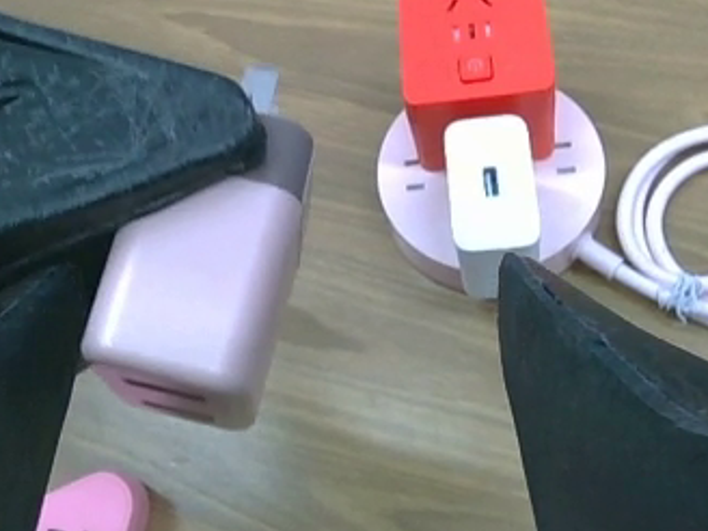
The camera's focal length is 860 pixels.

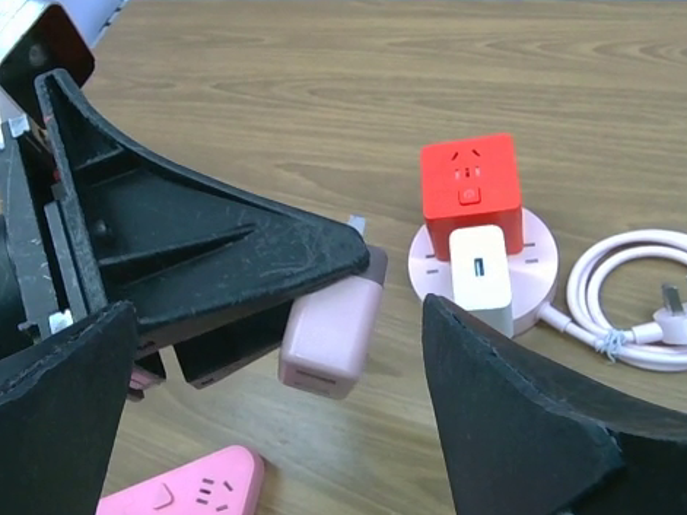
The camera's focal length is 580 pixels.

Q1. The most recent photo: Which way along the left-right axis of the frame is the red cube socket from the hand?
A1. Right.

